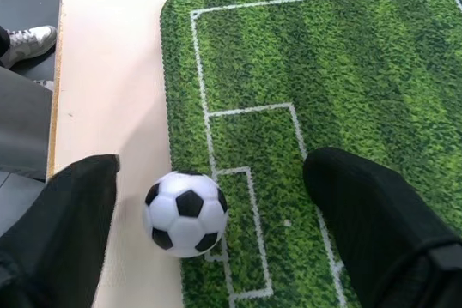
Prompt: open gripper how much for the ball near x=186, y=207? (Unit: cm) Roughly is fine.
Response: 2 cm

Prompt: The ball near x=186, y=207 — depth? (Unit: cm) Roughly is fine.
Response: 9 cm

